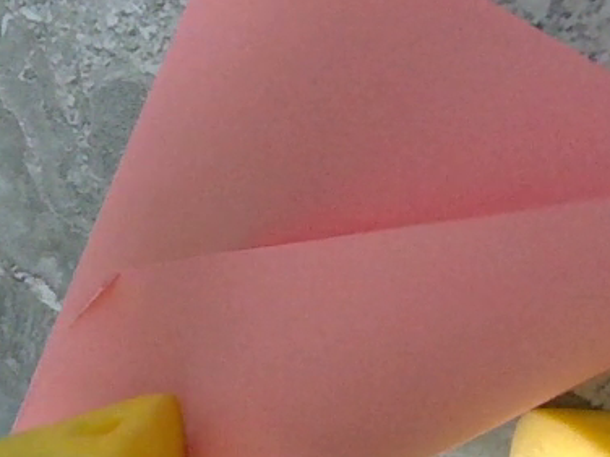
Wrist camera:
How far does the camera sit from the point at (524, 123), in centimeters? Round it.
Approximately 7 centimeters.

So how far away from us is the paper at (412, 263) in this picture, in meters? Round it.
Approximately 0.08 meters.

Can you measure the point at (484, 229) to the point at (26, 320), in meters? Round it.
Approximately 0.08 meters.

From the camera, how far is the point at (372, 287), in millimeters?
Approximately 83 millimeters.

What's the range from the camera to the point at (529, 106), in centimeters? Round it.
Approximately 7 centimeters.

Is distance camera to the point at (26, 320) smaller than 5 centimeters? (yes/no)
No.

